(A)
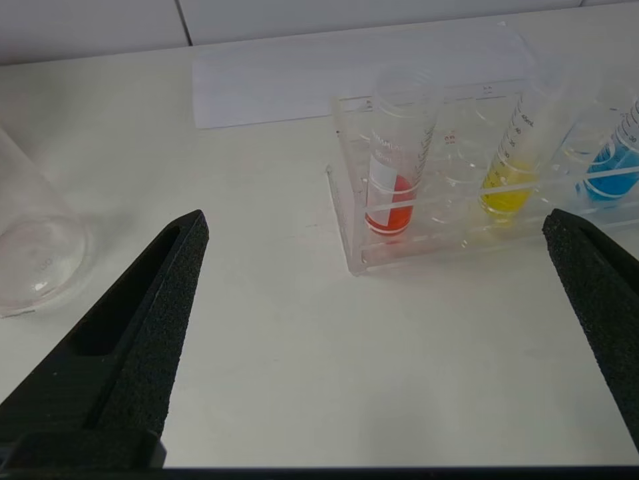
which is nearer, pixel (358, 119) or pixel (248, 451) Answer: Looks like pixel (248, 451).
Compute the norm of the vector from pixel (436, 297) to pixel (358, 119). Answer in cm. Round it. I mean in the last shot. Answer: approx 16cm
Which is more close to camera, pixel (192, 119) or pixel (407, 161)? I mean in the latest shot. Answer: Should be pixel (407, 161).
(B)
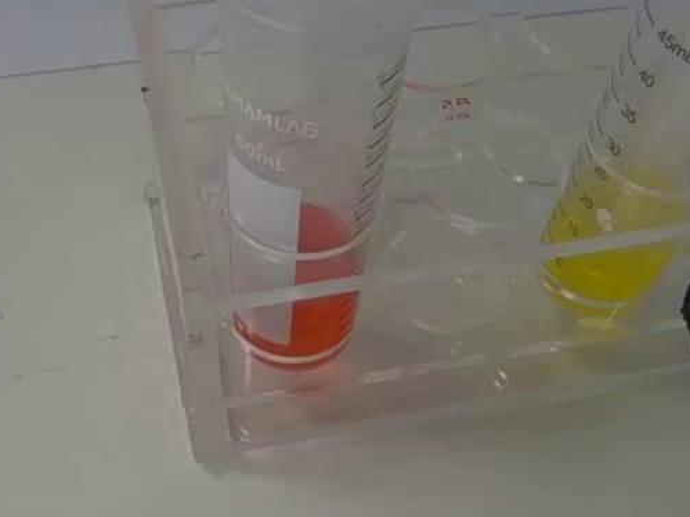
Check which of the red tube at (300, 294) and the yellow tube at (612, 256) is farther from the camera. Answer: The yellow tube is deeper.
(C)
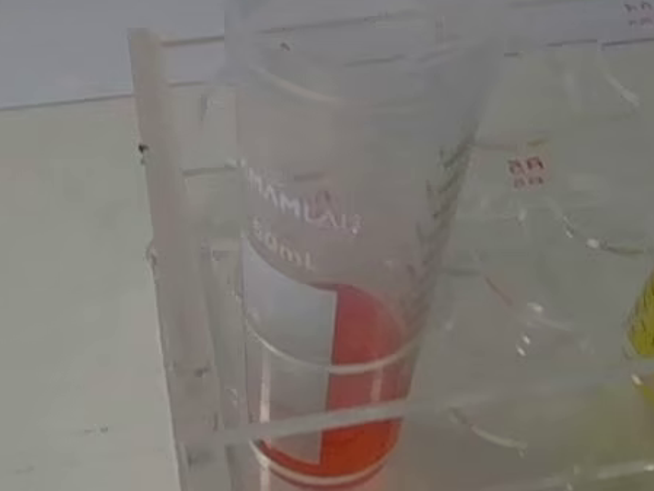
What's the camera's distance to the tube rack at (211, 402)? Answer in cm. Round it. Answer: Close to 21cm.
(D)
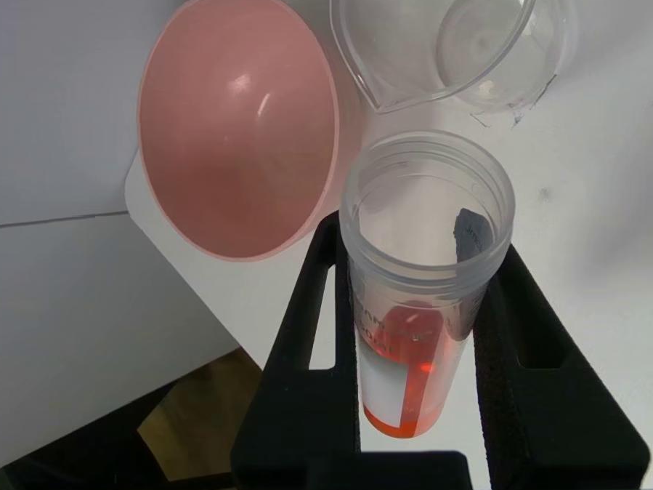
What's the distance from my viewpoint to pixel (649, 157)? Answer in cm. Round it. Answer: It's about 22cm away.
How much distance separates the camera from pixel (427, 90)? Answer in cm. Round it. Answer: Roughly 27cm.
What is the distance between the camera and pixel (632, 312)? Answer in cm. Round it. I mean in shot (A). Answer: Roughly 8cm from the viewpoint.
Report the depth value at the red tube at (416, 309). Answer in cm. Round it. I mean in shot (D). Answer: The red tube at (416, 309) sits about 9cm away.
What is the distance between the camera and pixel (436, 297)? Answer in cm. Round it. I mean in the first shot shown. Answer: 27cm from the camera.
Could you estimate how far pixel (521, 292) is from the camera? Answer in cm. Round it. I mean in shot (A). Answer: Estimated at 27cm.
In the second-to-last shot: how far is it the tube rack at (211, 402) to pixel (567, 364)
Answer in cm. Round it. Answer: The distance is about 8cm.
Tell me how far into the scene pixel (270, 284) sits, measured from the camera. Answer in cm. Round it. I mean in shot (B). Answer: 17cm from the camera.
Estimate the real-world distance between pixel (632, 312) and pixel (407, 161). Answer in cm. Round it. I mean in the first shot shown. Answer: Around 13cm.
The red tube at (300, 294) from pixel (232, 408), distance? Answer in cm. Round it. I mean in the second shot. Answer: My estimate is 6cm.
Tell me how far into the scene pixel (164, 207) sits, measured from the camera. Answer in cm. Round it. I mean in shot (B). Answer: Roughly 26cm.
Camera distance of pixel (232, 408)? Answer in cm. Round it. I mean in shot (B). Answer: The depth is 22cm.
